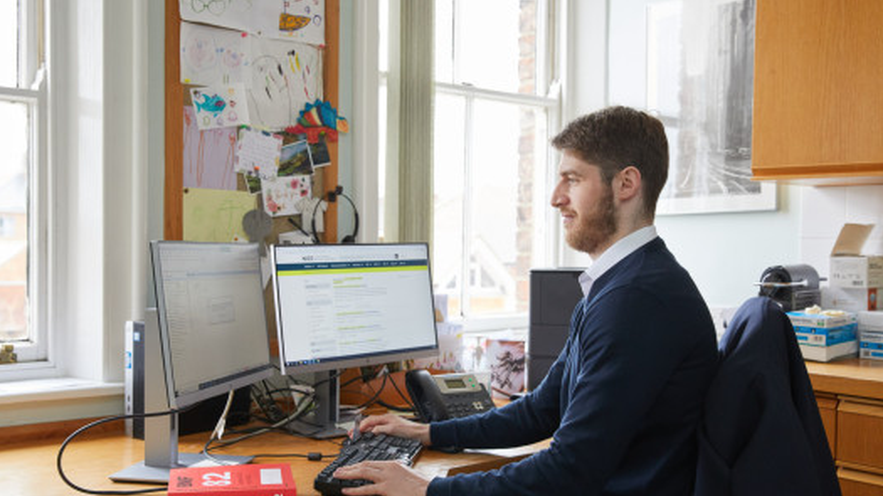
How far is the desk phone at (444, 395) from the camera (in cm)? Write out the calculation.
Edges: (410, 398), (489, 390)
True size across the view ≈ 20.6 cm
Size in the image = √((489 − 410)² + (398 − 390)²) = 79 px
Focal length ≈ 830 px
Depth = focal length × true size ÷ size in the image = 830 × 20.6 ÷ 79 = 216.4 cm
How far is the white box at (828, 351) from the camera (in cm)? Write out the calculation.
Edges: (801, 353), (858, 349)
True size across the view ≈ 18.4 cm
Size in the image = √((858 − 801)² + (353 − 349)²) = 57 px
Depth = focal length × true size ÷ size in the image = 830 × 18.4 ÷ 57 = 267.9 cm
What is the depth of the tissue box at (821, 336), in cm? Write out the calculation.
Edges: (795, 336), (857, 334)
True size across the view ≈ 20.1 cm
Size in the image = √((857 − 795)² + (336 − 334)²) = 62 px
Depth = focal length × true size ÷ size in the image = 830 × 20.1 ÷ 62 = 269.1 cm
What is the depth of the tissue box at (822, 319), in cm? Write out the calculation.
Edges: (789, 320), (855, 319)
True size across the view ≈ 21.5 cm
Size in the image = √((855 − 789)² + (320 − 319)²) = 66 px
Depth = focal length × true size ÷ size in the image = 830 × 21.5 ÷ 66 = 270.4 cm
